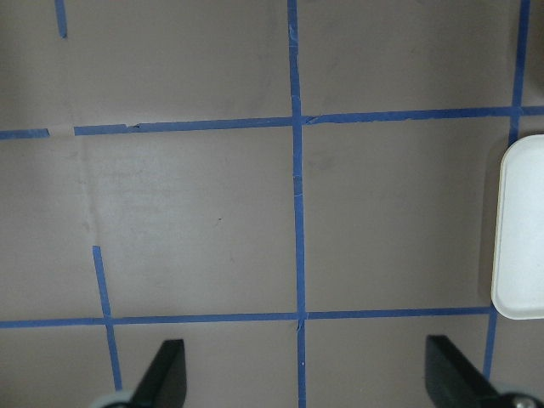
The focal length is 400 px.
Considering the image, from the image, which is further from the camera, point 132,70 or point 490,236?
point 490,236

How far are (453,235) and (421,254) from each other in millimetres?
43

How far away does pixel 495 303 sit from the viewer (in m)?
0.476

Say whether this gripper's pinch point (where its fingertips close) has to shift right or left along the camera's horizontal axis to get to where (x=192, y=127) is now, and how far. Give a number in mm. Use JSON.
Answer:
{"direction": "left", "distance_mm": 102}

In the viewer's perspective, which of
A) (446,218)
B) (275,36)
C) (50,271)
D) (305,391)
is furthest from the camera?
(305,391)

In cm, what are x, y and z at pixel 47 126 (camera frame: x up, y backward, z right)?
(8.8, -44.4, -25.5)

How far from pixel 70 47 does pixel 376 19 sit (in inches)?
12.81

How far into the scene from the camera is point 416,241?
46.9 centimetres

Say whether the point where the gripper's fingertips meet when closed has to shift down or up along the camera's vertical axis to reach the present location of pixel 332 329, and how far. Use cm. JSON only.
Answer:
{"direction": "down", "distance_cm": 10.1}

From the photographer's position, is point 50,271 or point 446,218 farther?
point 50,271

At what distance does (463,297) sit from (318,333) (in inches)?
7.27

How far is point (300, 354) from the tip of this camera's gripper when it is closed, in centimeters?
37.8

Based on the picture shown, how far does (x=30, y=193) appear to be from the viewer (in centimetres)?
46.5

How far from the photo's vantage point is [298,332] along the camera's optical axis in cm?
50.4

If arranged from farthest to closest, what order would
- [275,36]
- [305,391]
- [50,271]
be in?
[305,391] > [50,271] > [275,36]

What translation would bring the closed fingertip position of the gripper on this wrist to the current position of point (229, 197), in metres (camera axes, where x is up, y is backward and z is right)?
(0.065, -0.300, -0.064)

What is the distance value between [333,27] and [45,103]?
0.324 metres

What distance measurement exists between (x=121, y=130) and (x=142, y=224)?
11.2cm

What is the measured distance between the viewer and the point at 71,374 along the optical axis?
0.530 meters

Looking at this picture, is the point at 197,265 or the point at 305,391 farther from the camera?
the point at 305,391

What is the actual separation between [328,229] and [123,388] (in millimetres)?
352

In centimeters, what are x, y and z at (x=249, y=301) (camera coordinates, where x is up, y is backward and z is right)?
(-12.2, -49.5, -3.0)

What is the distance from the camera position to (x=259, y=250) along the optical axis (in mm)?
477

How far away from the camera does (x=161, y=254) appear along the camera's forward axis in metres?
0.481

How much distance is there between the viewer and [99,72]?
1.402ft

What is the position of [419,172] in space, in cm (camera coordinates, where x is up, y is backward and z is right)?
(3.5, -44.8, 16.5)

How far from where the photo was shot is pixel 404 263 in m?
0.477
